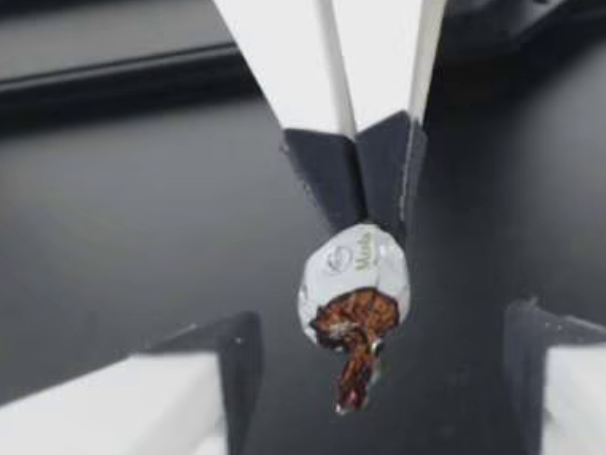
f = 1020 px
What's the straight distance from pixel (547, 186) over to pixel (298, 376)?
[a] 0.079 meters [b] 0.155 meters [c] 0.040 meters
[b] 0.155 meters
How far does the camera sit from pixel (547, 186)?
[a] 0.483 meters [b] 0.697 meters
[a] 0.483 meters
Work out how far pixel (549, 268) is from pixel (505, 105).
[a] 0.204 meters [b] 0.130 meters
[b] 0.130 meters
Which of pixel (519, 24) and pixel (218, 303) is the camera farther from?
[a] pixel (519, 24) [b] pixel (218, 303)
[a] pixel (519, 24)
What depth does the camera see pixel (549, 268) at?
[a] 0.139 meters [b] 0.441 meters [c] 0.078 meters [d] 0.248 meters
[b] 0.441 meters
